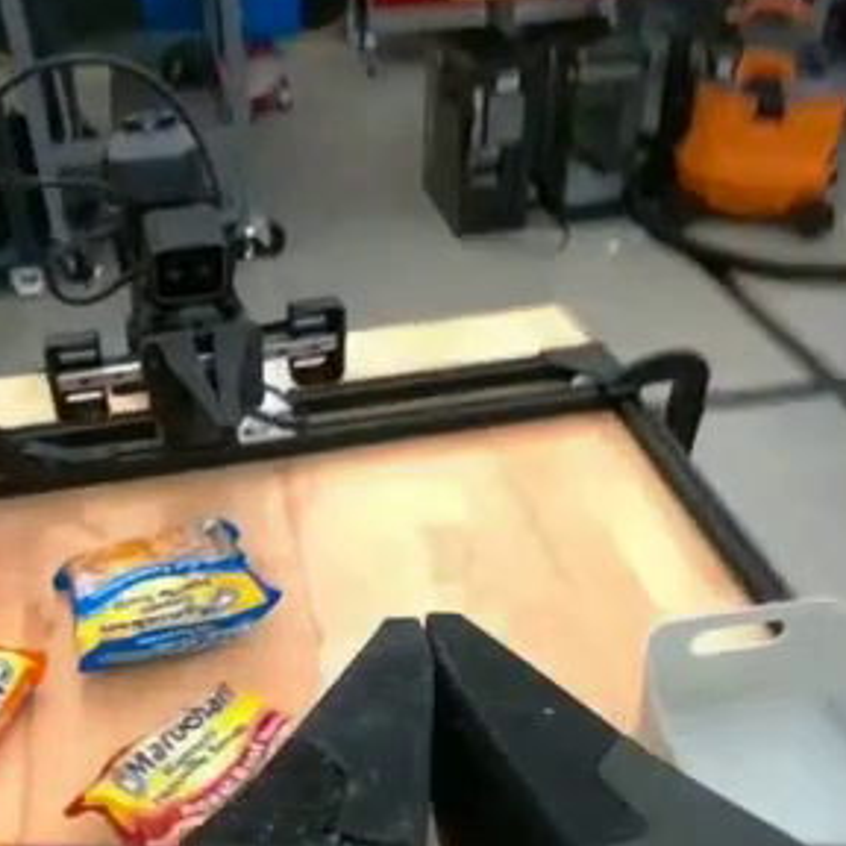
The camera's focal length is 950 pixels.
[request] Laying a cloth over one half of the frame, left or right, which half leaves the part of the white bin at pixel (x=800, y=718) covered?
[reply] right
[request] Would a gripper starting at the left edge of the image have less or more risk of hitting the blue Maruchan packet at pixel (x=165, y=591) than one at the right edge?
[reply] more
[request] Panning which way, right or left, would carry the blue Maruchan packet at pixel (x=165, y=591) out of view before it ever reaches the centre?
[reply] right
